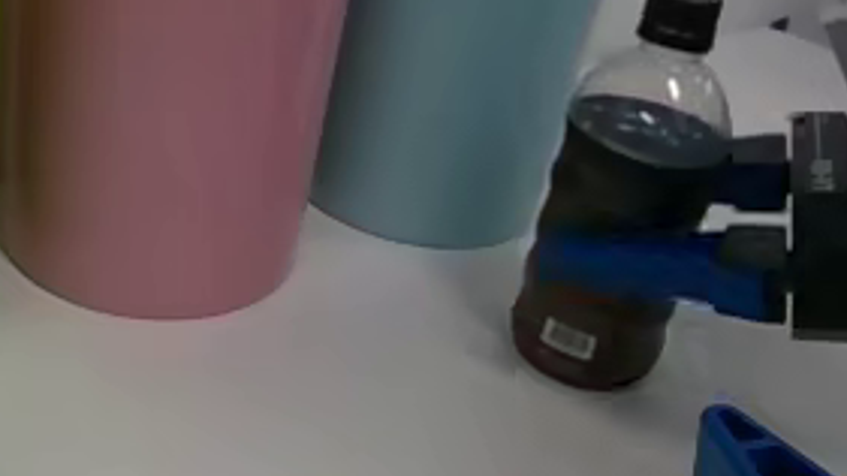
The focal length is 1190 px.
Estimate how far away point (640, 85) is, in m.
0.465
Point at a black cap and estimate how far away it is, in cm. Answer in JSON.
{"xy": [673, 13], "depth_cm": 46.7}
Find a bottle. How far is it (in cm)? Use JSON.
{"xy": [652, 134], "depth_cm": 44.9}
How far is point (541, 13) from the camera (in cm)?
57.0
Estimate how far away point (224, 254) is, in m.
0.504
